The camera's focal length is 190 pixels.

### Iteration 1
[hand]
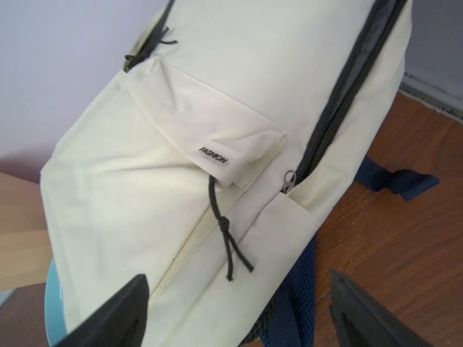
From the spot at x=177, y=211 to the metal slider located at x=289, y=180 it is 96 mm.

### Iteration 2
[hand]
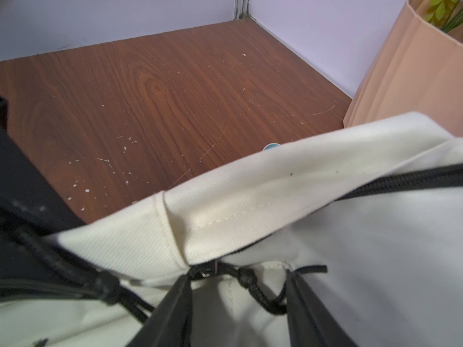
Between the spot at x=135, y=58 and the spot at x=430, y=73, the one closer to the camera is the spot at x=430, y=73.

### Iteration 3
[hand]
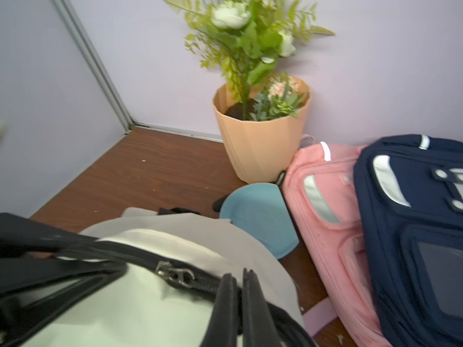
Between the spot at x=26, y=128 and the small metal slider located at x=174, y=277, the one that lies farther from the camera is the spot at x=26, y=128.
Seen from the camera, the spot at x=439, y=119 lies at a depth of 372 mm.

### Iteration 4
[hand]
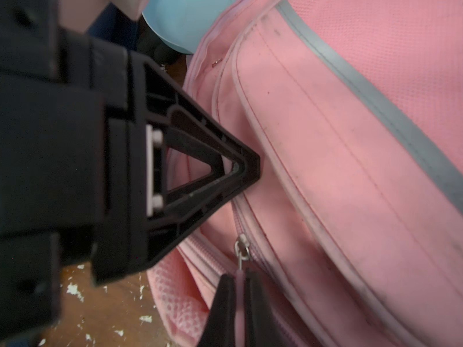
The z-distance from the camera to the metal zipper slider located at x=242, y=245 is 121 mm.

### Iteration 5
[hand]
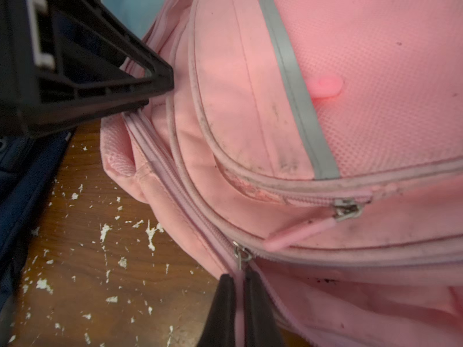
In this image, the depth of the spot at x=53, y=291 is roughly 204 mm.
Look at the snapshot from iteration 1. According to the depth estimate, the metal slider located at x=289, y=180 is 158 mm from the camera.
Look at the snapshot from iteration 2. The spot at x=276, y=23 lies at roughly 575 mm from the camera.
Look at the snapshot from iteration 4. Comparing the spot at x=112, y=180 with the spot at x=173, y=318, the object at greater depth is the spot at x=173, y=318.
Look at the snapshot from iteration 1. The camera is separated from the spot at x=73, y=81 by 335 mm.
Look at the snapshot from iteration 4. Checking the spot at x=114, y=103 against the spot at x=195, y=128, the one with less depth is the spot at x=114, y=103.
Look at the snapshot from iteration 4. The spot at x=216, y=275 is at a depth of 111 mm.
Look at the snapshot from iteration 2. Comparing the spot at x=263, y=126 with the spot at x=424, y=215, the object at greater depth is the spot at x=263, y=126.
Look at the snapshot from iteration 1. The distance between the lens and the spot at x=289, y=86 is 172 mm.
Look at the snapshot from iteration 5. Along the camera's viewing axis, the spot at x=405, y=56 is 94 mm out.
